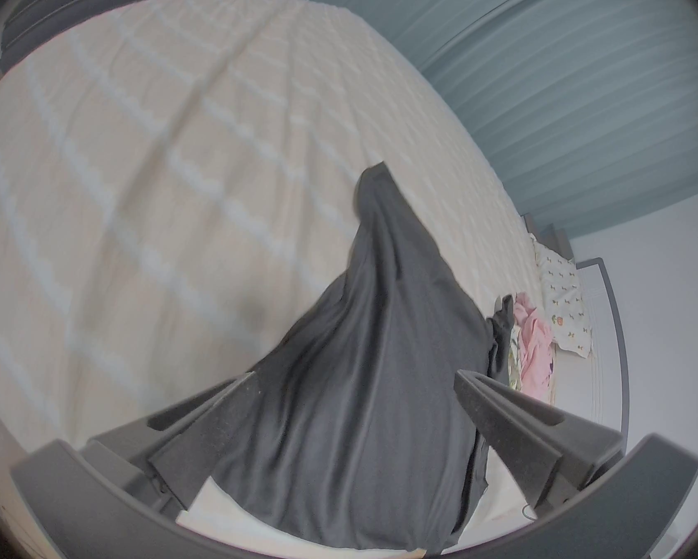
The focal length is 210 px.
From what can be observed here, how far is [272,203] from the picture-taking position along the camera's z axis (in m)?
0.185

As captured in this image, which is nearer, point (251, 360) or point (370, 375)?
point (251, 360)

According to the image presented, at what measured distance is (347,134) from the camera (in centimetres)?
27.1

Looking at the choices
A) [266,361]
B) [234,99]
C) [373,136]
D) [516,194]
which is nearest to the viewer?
[266,361]

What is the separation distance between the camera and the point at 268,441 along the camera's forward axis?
13.6 centimetres

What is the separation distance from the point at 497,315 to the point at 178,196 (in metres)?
0.566

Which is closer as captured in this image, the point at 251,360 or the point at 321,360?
the point at 251,360

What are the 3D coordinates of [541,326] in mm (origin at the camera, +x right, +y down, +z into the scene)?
(514, 132, 447)

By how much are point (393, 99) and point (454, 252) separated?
1.280 feet

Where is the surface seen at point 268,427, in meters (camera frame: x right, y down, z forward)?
(-0.061, 0.112, 0.139)

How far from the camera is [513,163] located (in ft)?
3.479

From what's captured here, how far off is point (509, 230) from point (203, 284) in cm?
99.2

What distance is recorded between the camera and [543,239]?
1.303 meters

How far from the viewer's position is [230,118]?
17.2 centimetres

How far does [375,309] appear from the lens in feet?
0.732

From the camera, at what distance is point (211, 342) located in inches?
5.40

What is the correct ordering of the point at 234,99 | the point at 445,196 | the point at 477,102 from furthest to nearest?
the point at 477,102
the point at 445,196
the point at 234,99

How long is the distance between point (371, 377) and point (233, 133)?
280mm

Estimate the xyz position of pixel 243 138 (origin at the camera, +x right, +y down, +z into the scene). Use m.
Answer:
(-0.108, -0.141, 0.178)

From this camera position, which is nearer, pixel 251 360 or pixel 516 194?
pixel 251 360

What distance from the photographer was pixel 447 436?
25.5cm

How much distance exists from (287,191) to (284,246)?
0.058 metres

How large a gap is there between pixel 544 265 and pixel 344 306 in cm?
138.7
